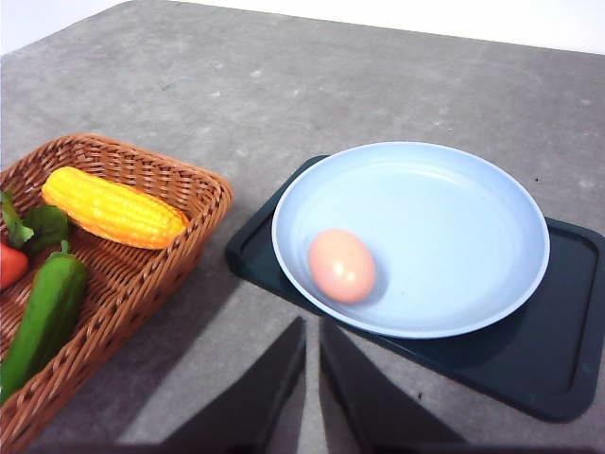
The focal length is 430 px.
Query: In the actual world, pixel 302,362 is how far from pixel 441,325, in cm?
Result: roughly 20.2 cm
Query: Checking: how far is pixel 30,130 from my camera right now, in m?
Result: roughly 0.517 m
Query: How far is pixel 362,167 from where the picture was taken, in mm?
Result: roughly 389 mm
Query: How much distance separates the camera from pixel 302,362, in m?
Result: roughly 0.098 m
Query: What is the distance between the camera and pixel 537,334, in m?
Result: roughly 0.280 m
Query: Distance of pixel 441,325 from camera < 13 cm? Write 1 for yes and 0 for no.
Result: 0
